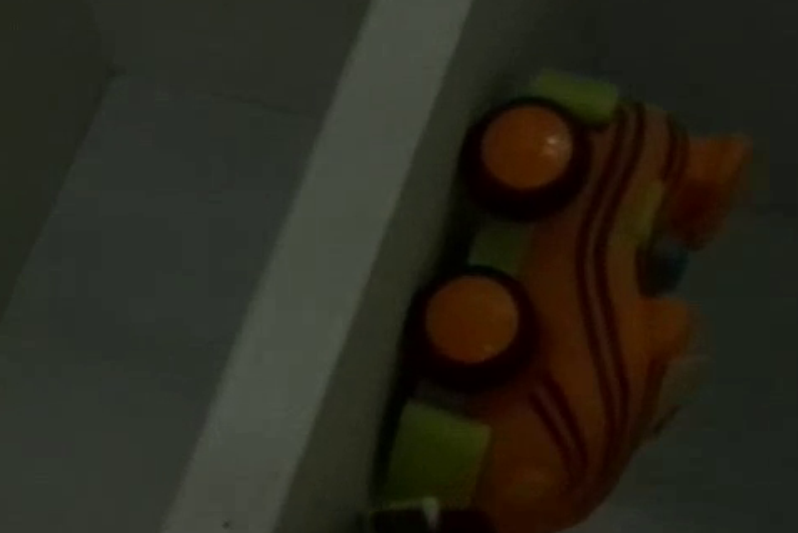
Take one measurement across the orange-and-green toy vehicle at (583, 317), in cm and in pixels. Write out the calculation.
True size ≈ 6.2 cm
Edge pixels: (439, 279), (690, 346)
Apparent size = √((690 − 439)² + (346 − 279)²) = 260 px
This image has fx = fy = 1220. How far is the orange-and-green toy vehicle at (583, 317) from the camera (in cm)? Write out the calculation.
Depth = focal length × true size ÷ apparent size = 1220 × 6.2 ÷ 260 = 29.1 cm
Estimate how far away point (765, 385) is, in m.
0.620
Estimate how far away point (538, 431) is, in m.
0.284
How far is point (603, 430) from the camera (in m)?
0.284
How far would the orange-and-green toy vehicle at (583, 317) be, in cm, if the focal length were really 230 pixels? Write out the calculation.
Depth = focal length × true size ÷ apparent size = 230 × 6.2 ÷ 260 = 5.5 cm
